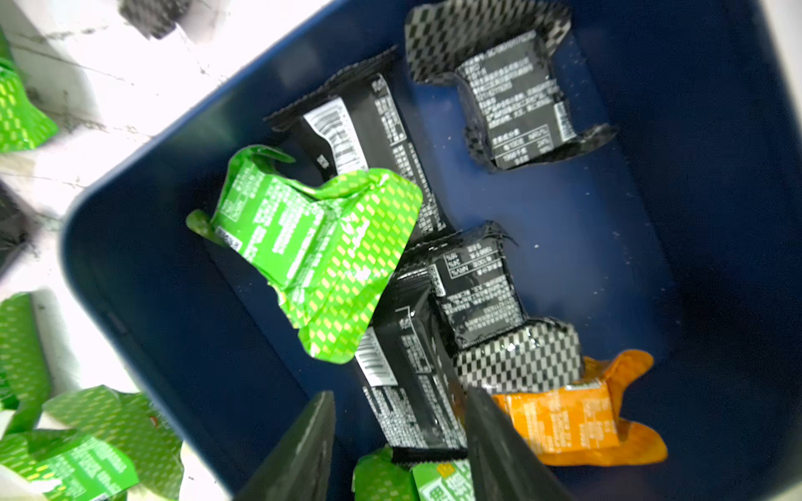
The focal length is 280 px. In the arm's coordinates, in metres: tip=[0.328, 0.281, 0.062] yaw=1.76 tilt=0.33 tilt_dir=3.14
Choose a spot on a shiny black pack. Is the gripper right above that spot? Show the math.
Shiny black pack: pixel (417, 369)
Spot straight below the gripper: (395, 372)
Gap right in the image ≈ 0.008 m
Gap up in the image ≈ 0.004 m
Image right, in the arm's axes = (cos(yaw), sin(yaw)) = (cos(1.76), sin(1.76)) = (-0.188, 0.982)
Image up, in the arm's axes = (-sin(yaw), cos(yaw)) = (-0.982, -0.188)
Move = gap right * image right + gap up * image up = 0.008 * (-0.188, 0.982) + 0.004 * (-0.982, -0.188) = (-0.005, 0.007) m
New position = tip + move = (0.328, 0.281) + (-0.005, 0.007) = (0.323, 0.288) m
Distance to move = sqrt((-0.005)^2 + 0.007^2) = 0.009 m
Lined up (within 0.02 m)? 0.009 < 0.02, so yes
